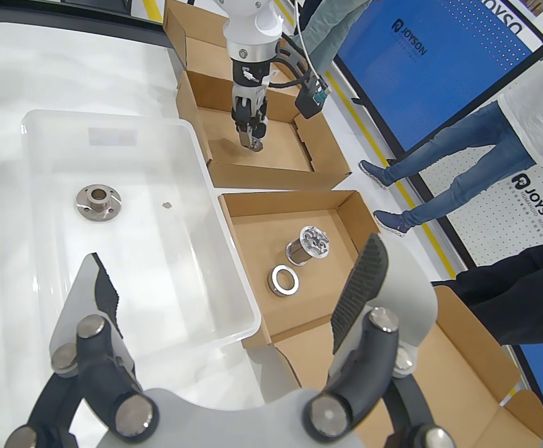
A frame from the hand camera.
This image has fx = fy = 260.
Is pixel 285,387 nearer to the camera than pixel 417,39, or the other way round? pixel 285,387
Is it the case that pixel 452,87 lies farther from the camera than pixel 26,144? Yes
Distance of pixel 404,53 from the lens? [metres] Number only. 1.89
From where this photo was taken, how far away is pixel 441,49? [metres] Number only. 1.72
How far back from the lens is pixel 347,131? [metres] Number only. 2.06
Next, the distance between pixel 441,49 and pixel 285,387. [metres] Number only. 2.23
